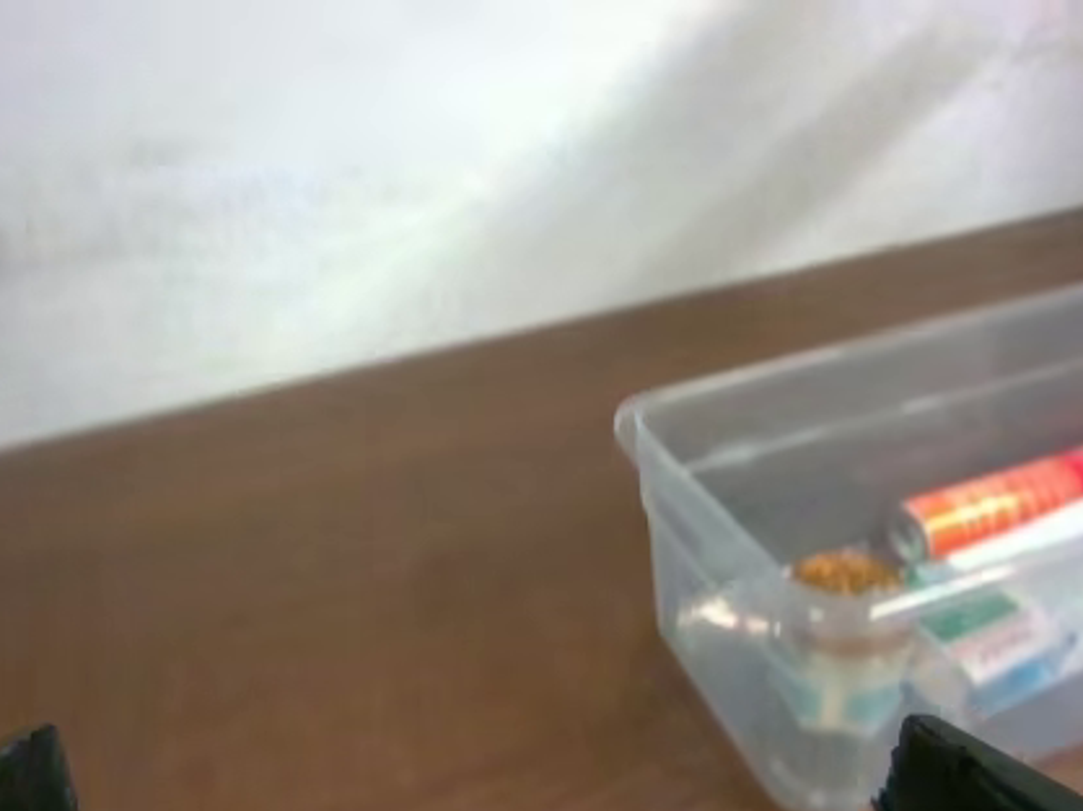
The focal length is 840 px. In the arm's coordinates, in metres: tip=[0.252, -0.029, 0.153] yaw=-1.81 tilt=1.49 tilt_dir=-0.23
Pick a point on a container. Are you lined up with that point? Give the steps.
Container: pixel (718, 555)
Spot straight below the gripper: below the image
Offset right in the image ≈ 0.058 m
Offset up in the image ≈ 0.129 m
Image right, in the arm's axes = (cos(yaw), sin(yaw)) = (cos(-1.81), sin(-1.81)) = (-0.237, -0.972)
Image up, in the arm's axes = (-sin(yaw), cos(yaw)) = (0.972, -0.237)
Move = offset right × image right + offset up × image up = 0.058 × (-0.237, -0.972) + 0.129 × (0.972, -0.237) = (0.112, -0.087) m
New position = tip + move = (0.252, -0.029) + (0.112, -0.087) = (0.364, -0.116) m
Distance to move = √(0.112² + (-0.087)²) = 0.142 m
Lined up (within 0.02 m)? 0.142 ≥ 0.02, so no
